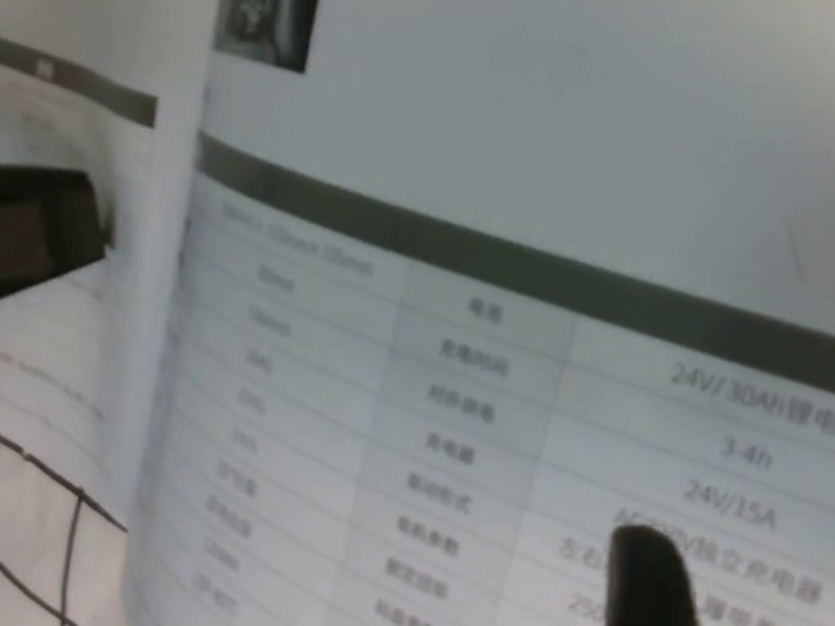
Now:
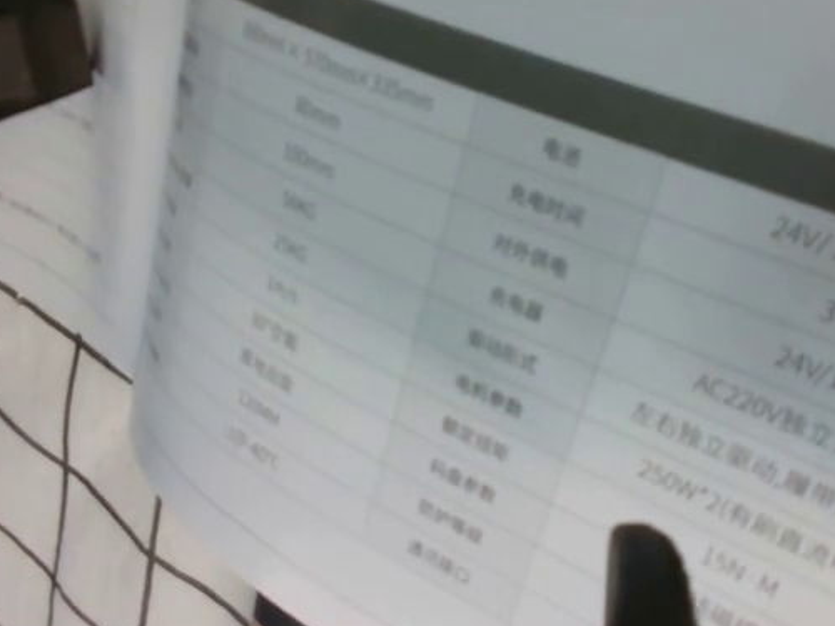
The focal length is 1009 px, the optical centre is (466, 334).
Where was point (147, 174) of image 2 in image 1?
[146, 337]
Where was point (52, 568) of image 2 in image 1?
out of view
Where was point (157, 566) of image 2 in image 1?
out of view
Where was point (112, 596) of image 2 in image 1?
out of view
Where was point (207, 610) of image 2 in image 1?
out of view
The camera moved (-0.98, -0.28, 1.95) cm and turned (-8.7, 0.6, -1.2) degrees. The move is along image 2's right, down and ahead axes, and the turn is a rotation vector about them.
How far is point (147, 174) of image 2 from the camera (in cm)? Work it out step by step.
Match in image 1: (146, 337)
Lens distortion: small
Corrected for the turn = (146, 337) rotated by (8.7, -0.6, 1.2) degrees = (132, 175)
Shift in x = 132 - 147 = -15 px
Pixels from centre = 132 - 466 = -334 px
Depth = (focal length * move right - pixels from centre * move ahead) / shift = (1009 * (-0.98) - (-334) * 1.95) / (-15) = (-988.82 - (-651.3)) / (-15) = -337.52 / (-15) = 22.5 cm
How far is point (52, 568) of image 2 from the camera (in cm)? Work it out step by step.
Match in image 1: out of view, so can't triangulate
Depth by eye ≈ 31.7 cm
